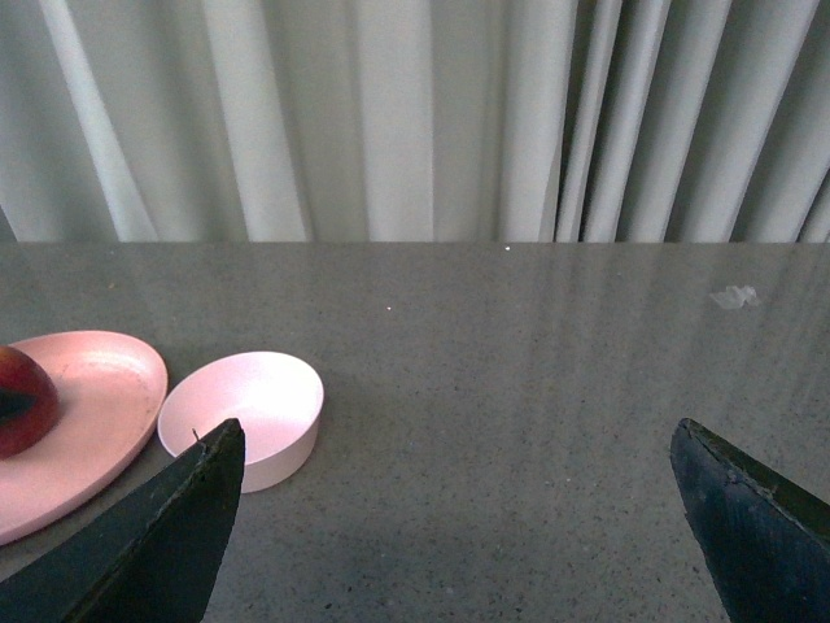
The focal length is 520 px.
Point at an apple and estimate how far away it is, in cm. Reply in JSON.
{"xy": [30, 409], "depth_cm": 39.5}
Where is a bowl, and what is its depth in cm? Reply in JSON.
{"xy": [269, 390], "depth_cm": 44.3}
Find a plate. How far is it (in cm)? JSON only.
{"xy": [108, 375], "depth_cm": 47.5}
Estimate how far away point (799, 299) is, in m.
0.59
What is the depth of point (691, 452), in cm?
9.4
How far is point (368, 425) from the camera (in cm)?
42.5
